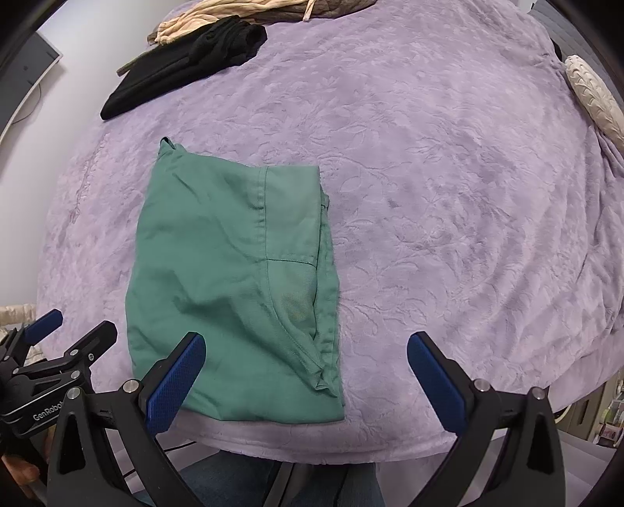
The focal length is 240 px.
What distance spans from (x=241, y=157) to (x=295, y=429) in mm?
351

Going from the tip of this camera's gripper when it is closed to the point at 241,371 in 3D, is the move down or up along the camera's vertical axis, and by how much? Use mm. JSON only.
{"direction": "down", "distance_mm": 67}

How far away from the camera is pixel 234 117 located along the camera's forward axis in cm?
31.8

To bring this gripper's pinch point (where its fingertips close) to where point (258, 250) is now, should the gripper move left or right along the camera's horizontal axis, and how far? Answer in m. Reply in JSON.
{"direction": "left", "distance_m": 0.050}

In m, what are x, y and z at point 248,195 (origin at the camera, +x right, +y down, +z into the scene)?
(-0.064, -0.076, 0.248)

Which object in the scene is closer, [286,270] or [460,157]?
[286,270]

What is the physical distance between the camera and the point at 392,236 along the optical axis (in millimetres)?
259

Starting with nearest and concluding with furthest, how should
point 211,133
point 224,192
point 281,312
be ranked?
1. point 281,312
2. point 224,192
3. point 211,133

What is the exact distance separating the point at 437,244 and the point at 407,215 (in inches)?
1.94

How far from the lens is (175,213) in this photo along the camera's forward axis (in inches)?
9.86

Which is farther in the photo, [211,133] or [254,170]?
[211,133]

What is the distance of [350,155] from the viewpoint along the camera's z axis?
28.5 cm

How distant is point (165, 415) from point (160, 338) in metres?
0.19

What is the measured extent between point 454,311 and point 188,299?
28.6 centimetres

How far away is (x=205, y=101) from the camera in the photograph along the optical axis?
345mm

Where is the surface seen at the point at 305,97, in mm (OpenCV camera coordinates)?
(-3, -268, 316)

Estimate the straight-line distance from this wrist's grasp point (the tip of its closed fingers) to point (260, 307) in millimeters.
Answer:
96

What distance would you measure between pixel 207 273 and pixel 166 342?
0.292 ft

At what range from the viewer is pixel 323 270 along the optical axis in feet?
0.75

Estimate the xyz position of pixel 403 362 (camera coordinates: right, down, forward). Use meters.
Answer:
(0.099, 0.100, 0.220)

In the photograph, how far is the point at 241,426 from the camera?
219 millimetres

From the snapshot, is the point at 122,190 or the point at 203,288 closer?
the point at 203,288

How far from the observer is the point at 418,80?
306mm

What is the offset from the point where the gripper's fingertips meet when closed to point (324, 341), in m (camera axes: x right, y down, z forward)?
(0.015, 0.035, 0.086)

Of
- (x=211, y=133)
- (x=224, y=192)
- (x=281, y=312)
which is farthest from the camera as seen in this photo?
(x=211, y=133)

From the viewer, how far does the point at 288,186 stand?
24.7cm

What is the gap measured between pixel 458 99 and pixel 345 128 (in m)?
0.25
